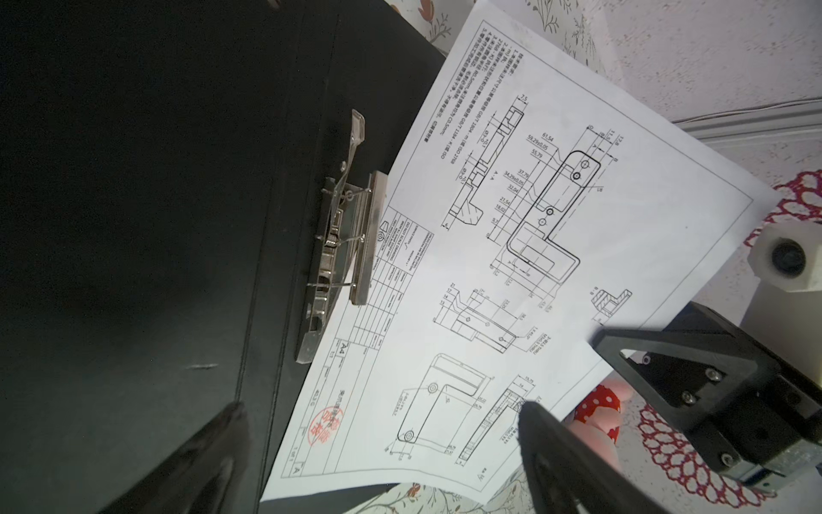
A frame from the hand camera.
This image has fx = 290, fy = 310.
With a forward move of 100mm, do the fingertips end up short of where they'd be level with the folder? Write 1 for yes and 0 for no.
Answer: 0
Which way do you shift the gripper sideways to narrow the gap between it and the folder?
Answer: left
